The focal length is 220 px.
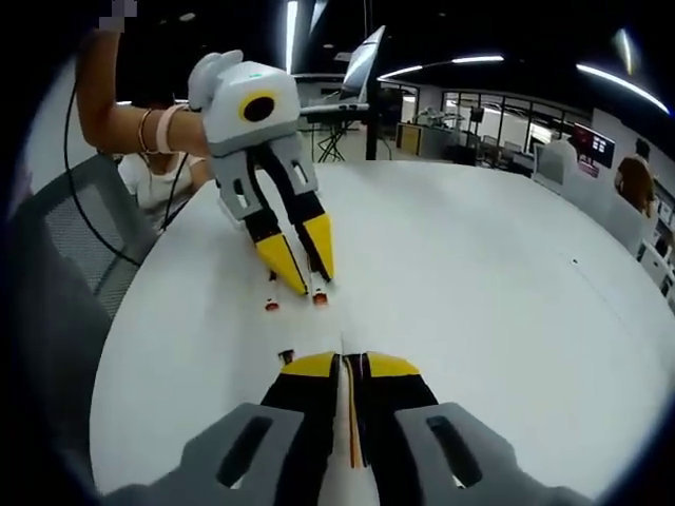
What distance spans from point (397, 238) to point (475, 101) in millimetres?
6221

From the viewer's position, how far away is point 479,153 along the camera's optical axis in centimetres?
378.4

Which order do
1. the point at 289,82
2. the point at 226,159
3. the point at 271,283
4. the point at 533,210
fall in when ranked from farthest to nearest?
the point at 533,210
the point at 271,283
the point at 226,159
the point at 289,82

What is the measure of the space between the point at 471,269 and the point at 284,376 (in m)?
0.196

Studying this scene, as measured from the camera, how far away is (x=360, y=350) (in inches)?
5.24

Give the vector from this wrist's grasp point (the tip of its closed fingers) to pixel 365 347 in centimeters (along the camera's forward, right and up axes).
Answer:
(0.7, 0.2, -0.3)

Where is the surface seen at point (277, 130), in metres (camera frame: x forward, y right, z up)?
(0.149, -0.052, 0.099)

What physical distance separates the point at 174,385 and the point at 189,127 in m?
0.224

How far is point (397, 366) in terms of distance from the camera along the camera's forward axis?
0.094 meters

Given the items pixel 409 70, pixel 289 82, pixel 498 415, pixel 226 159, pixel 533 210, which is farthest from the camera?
pixel 409 70

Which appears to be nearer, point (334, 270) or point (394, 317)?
point (394, 317)

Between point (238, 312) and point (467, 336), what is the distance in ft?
0.565

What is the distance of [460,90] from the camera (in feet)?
13.264

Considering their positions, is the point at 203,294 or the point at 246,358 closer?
the point at 246,358

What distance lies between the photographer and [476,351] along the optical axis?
0.412ft

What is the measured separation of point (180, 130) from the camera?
5.98 inches

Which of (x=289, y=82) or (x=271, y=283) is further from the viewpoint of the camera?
(x=271, y=283)

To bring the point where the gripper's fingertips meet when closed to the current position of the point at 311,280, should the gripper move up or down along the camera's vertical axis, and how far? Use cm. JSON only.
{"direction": "up", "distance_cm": 3.5}

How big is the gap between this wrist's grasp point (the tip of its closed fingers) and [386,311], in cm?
4.1

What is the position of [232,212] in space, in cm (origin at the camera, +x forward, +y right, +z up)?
(14.6, -8.2, 3.2)

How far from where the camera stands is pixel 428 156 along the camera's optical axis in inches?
170.15

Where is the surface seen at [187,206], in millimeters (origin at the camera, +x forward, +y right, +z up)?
(337, -297, 95)

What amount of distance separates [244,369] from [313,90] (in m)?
6.333

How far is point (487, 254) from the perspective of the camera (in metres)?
0.220

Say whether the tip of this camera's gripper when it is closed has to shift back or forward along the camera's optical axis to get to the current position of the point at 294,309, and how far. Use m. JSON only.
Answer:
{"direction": "forward", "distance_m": 0.033}

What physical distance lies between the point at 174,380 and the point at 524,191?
818 mm

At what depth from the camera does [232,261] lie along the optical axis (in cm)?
20.4
